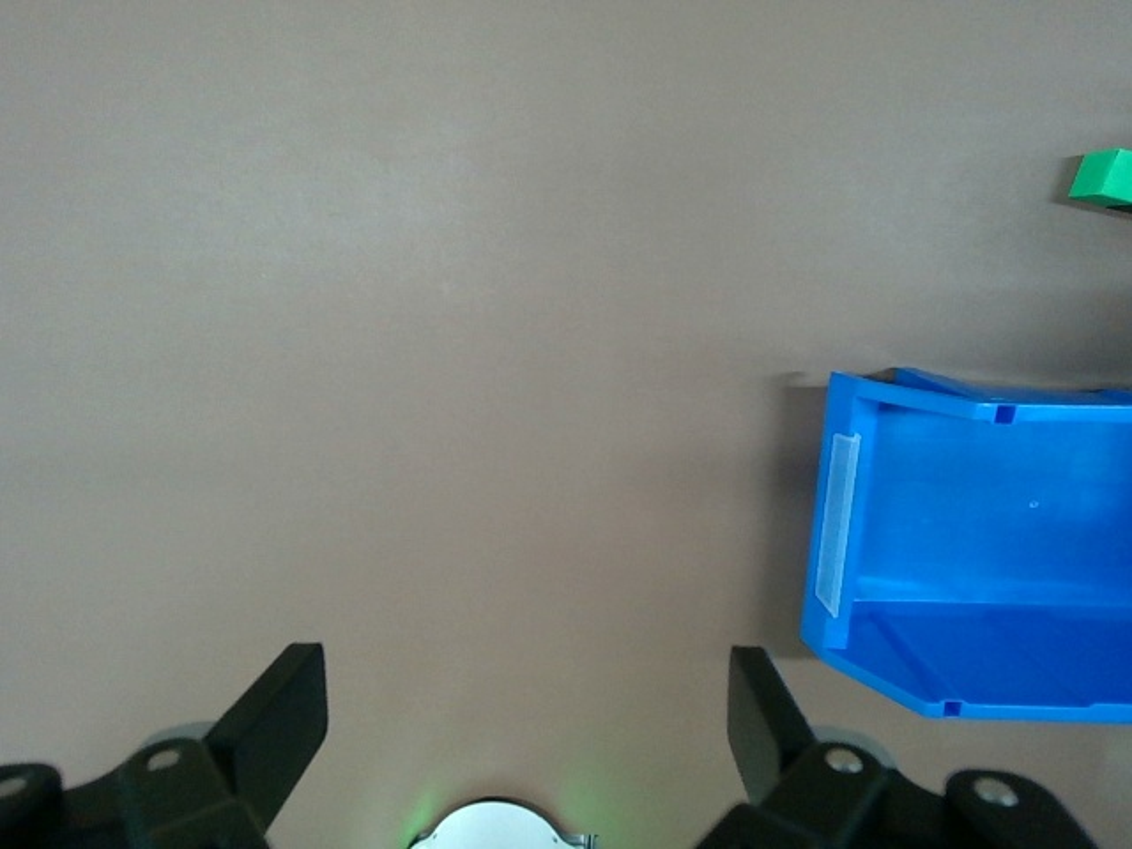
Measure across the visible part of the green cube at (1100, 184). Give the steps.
Actual size: about 4.1 cm
Opposite edges: (1100, 151), (1100, 206)
Apparent size = 206 - 151 = 55 px
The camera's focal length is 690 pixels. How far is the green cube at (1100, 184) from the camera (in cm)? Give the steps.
Distance = focal length * actual size / apparent size = 690 * 4.1 / 55 = 51.4 cm
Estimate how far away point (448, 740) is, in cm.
68.9
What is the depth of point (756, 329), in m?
0.585
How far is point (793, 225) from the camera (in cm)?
56.4
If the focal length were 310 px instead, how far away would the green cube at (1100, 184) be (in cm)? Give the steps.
Distance = focal length * actual size / apparent size = 310 * 4.1 / 55 = 23.1 cm
